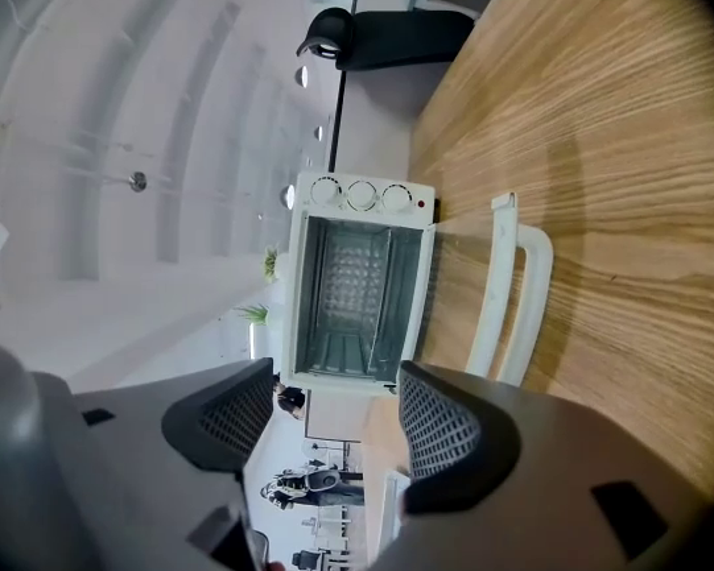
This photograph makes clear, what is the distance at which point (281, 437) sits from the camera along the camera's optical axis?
4885 millimetres

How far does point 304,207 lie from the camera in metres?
0.317

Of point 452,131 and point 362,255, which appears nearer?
point 452,131

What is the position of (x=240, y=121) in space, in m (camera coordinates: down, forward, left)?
(-3.471, 3.015, 2.415)

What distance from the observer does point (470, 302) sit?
9.80 inches

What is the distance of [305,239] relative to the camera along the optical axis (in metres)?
0.333

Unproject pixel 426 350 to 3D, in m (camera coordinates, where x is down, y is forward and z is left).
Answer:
(0.117, 0.352, -0.127)

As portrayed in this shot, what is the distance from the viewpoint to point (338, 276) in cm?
57.7

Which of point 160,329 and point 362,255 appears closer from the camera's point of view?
point 362,255

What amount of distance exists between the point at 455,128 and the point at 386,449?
726mm

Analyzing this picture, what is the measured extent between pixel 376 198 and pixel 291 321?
0.262m

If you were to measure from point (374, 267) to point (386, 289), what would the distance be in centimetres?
7.4

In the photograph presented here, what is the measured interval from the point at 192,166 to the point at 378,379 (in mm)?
3838

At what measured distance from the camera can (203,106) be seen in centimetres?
197.8

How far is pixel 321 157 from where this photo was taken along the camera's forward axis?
561.8 cm

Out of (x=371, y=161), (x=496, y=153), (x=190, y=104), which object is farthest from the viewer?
(x=190, y=104)

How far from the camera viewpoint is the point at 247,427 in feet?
0.223

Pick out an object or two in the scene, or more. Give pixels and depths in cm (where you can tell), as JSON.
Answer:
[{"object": "handle", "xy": [536, 292]}, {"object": "oven", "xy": [357, 284], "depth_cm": 58.6}, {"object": "black office chair", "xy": [375, 34]}]
